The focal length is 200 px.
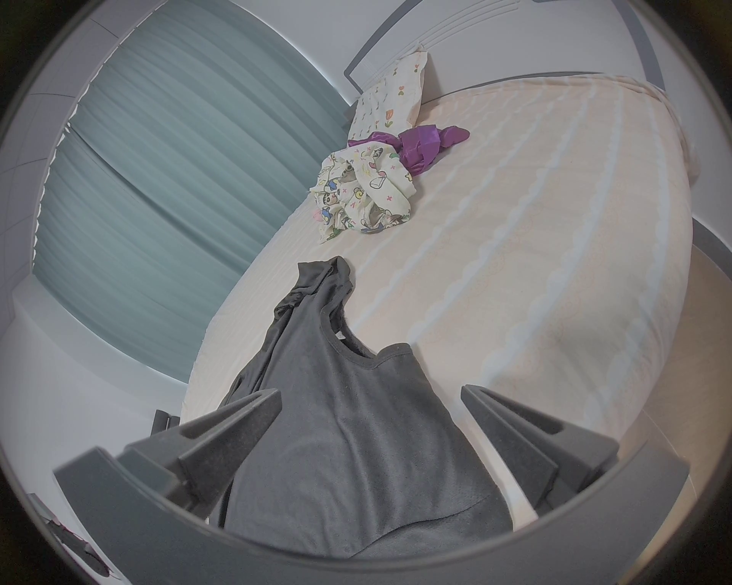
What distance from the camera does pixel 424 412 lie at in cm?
13.5

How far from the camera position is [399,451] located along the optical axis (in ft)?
0.422

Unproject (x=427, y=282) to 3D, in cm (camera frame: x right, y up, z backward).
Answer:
(6.9, 1.2, -21.3)

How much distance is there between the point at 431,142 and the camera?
12.45 inches

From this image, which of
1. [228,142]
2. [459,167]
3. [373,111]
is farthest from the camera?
[228,142]

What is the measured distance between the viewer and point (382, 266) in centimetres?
28.0

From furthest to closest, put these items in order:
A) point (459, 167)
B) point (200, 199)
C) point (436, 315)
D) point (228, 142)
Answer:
point (200, 199) → point (228, 142) → point (459, 167) → point (436, 315)

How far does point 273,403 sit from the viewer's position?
3.08 inches

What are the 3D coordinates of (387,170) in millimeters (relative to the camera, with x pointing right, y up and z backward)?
(38, 207, -302)

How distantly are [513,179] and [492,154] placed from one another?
0.098 meters

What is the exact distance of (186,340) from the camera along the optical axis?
155.6 centimetres

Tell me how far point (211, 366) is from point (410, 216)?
907mm

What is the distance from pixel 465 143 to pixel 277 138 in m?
1.461

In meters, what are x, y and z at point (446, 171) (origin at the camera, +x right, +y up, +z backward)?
(0.148, 0.222, -0.312)

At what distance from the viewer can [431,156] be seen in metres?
0.339

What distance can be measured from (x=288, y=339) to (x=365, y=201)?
28.1 centimetres

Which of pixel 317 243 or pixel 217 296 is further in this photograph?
pixel 217 296

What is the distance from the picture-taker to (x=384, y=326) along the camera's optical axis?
22.1 centimetres

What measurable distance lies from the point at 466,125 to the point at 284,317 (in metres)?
0.619

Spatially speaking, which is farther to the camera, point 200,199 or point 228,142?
point 200,199

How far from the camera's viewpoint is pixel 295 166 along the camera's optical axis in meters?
1.320

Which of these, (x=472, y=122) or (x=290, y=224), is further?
(x=290, y=224)

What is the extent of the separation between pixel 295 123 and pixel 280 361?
1668mm
